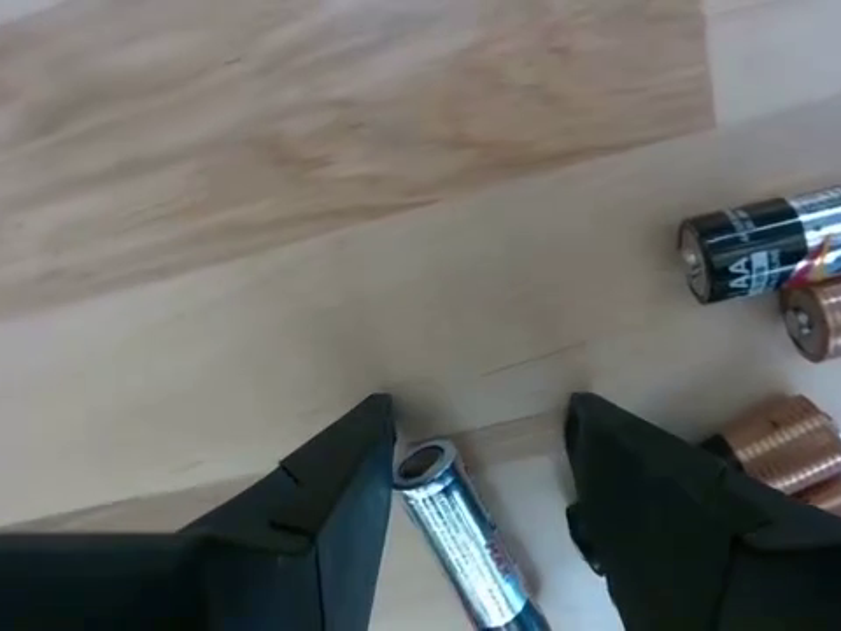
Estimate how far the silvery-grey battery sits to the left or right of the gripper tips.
left by 0.2 in
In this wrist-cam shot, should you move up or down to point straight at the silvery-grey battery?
down
